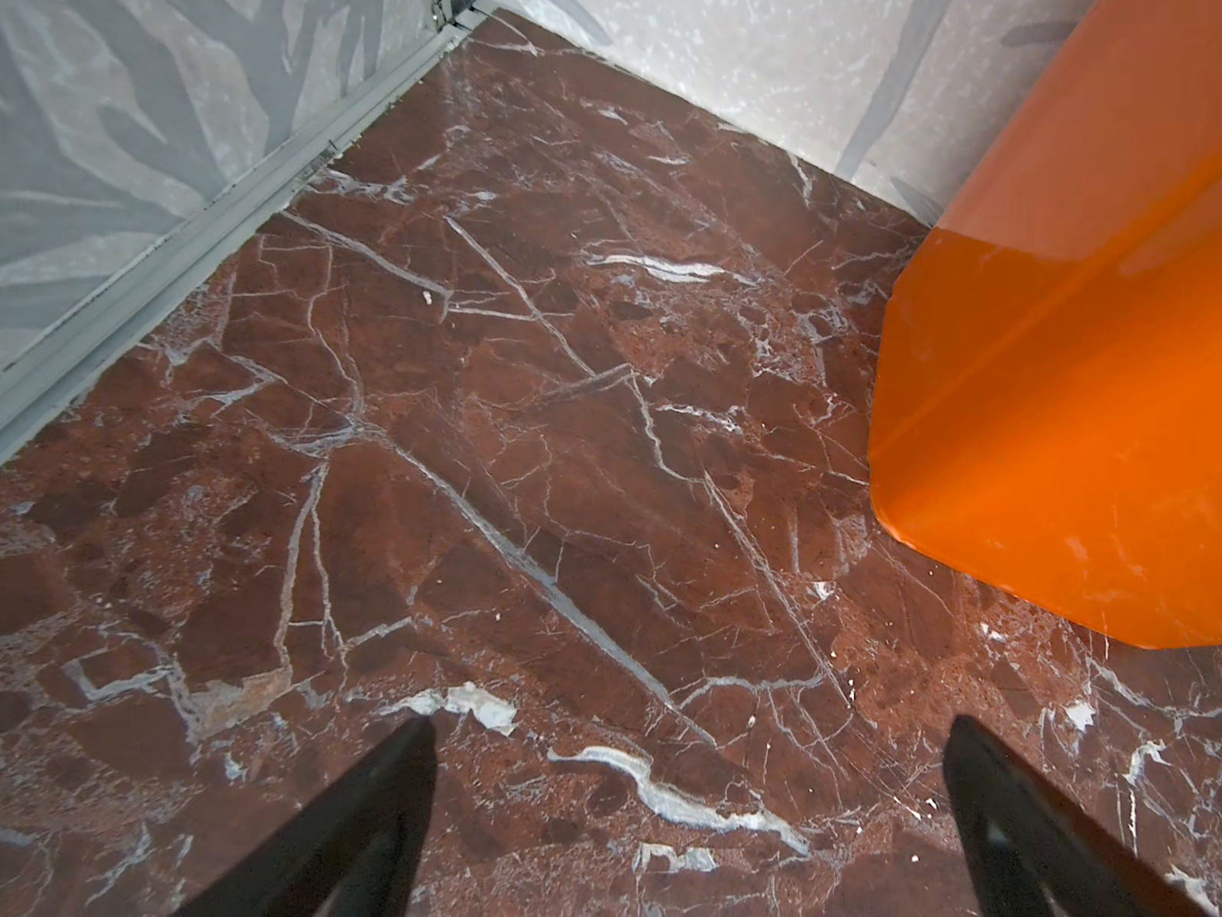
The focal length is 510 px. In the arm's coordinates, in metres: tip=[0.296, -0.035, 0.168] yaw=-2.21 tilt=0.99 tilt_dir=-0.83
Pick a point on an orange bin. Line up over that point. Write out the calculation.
Orange bin: at (1149, 396)
Going straight down, the gripper lands at: (582, 758)
Gap right in the picture ≈ 0.169 m
Gap up in the picture ≈ 0.102 m
Picture right, in the arm's axes = (cos(yaw), sin(yaw)) = (cos(-2.21), sin(-2.21)) = (-0.597, -0.803)
Picture up, in the arm's axes = (-sin(yaw), cos(yaw)) = (0.803, -0.597)
Move = gap right × picture right + gap up × picture up = 0.169 × (-0.597, -0.803) + 0.102 × (0.803, -0.597) = (-0.019, -0.197) m
Target = tip + move = (0.296, -0.035) + (-0.019, -0.197) = (0.277, -0.232) m
Distance to move = √((-0.019)² + (-0.197)²) = 0.198 m
Already lined up (within 0.02 m)? 0.198 ≥ 0.02, so no
